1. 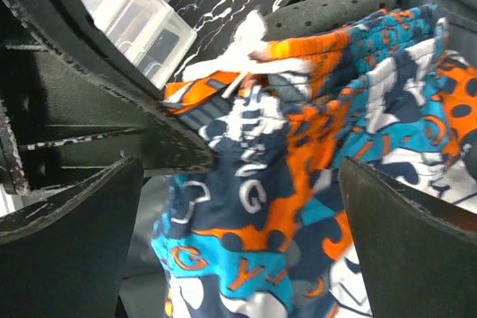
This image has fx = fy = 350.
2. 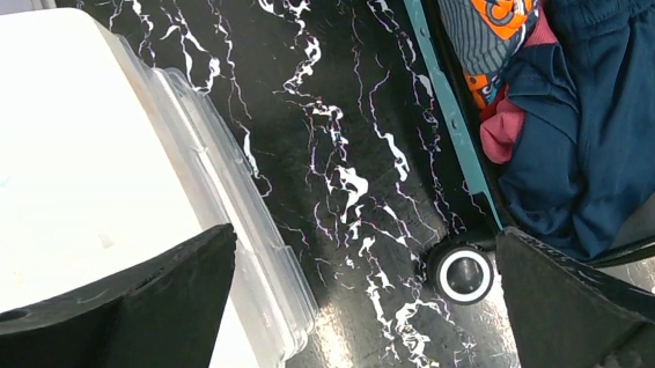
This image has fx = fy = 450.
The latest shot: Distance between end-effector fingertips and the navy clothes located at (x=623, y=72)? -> About 25.0 cm from the navy clothes located at (x=623, y=72).
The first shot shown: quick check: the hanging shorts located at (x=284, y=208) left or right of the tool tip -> Pretty sure it's right.
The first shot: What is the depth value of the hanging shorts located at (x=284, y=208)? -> Close to 17.9 cm.
